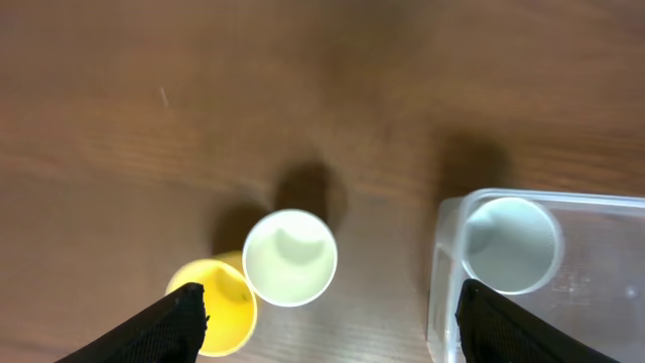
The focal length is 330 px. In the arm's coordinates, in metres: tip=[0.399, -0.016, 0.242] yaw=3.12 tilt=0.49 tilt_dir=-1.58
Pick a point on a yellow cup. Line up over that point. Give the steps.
Yellow cup: pixel (234, 318)
Spot straight below the gripper: (324, 231)
Error right in the picture ≈ -0.086 m
Error up in the picture ≈ -0.090 m
Picture right, in the arm's axes = (cos(yaw), sin(yaw)) = (cos(3.12), sin(3.12)) = (-1.000, 0.022)
Picture up, in the arm's axes = (-sin(yaw), cos(yaw)) = (-0.022, -1.000)
Move = error right × picture right + error up × picture up = -0.086 × (-1.000, 0.022) + (-0.090) × (-0.022, -1.000) = (0.088, 0.088) m
Goal = tip + move = (0.399, -0.016) + (0.088, 0.088) = (0.487, 0.072) m
Length of the move = √(0.088² + 0.088²) = 0.124 m
Lined up already (within 0.02 m)? 0.124 ≥ 0.02, so no
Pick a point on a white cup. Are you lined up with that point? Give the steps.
White cup: pixel (289, 253)
Spot straight below the gripper: (324, 231)
Error right in the picture ≈ -0.036 m
Error up in the picture ≈ -0.033 m
Picture right, in the arm's axes = (cos(yaw), sin(yaw)) = (cos(3.12), sin(3.12)) = (-1.000, 0.022)
Picture up, in the arm's axes = (-sin(yaw), cos(yaw)) = (-0.022, -1.000)
Move = error right × picture right + error up × picture up = -0.036 × (-1.000, 0.022) + (-0.033) × (-0.022, -1.000) = (0.037, 0.032) m
Goal = tip + move = (0.399, -0.016) + (0.037, 0.032) = (0.436, 0.016) m
Length of the move = √(0.037² + 0.032²) = 0.049 m
Lined up (within 0.02 m)? 0.049 ≥ 0.02, so no
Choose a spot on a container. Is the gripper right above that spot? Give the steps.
Container: pixel (590, 300)
Spot straight below the gripper: (324, 231)
Error right in the picture ≈ 0.279 m
Error up in the picture ≈ -0.080 m
Picture right, in the arm's axes = (cos(yaw), sin(yaw)) = (cos(3.12), sin(3.12)) = (-1.000, 0.022)
Picture up, in the arm's axes = (-sin(yaw), cos(yaw)) = (-0.022, -1.000)
Move = error right × picture right + error up × picture up = 0.279 × (-1.000, 0.022) + (-0.080) × (-0.022, -1.000) = (-0.277, 0.086) m
Goal = tip + move = (0.399, -0.016) + (-0.277, 0.086) = (0.122, 0.070) m
Length of the move = √((-0.277)² + 0.086²) = 0.290 m
Lined up (within 0.02 m)? 0.290 ≥ 0.02, so no
